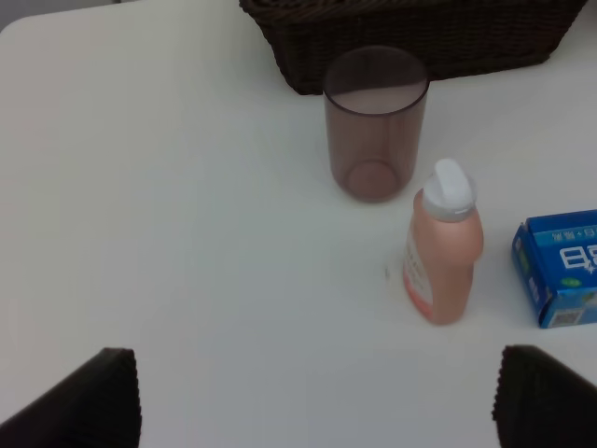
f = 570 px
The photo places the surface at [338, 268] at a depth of 41.5 centimeters.
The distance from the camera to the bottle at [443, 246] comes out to 31.6 centimeters.
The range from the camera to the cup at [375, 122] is 36.4 centimeters.
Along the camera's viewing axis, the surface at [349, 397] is 36.0 centimeters out.
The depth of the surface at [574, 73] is 52.3 centimeters.
